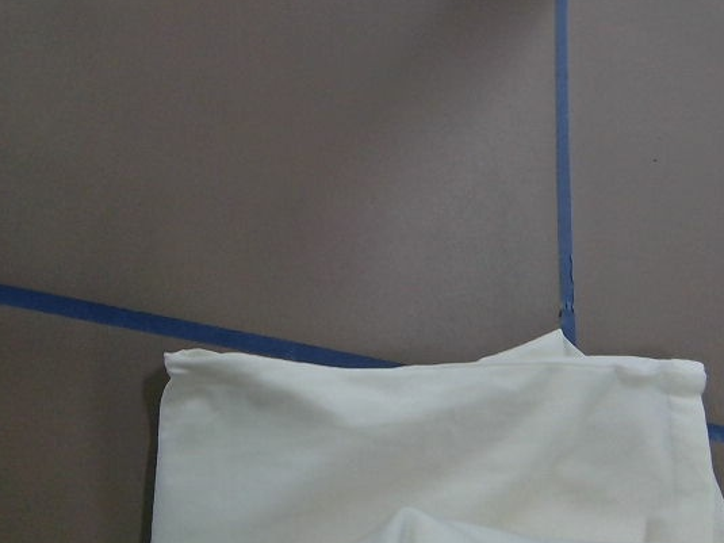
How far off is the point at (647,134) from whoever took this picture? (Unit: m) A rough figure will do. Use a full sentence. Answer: In camera coordinates, the point at (647,134) has a depth of 0.47m.
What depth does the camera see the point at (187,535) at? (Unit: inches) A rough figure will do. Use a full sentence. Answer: The estimated depth of the point at (187,535) from the camera is 12in.
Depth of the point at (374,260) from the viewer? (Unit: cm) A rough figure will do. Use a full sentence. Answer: The point at (374,260) has a depth from the camera of 38cm.
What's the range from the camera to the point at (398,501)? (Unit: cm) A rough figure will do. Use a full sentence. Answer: In this image, the depth of the point at (398,501) is roughly 33cm.
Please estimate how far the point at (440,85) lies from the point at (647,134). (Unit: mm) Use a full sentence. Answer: The estimated distance from the point at (647,134) to the point at (440,85) is 161mm.
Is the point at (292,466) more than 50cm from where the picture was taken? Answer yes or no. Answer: no
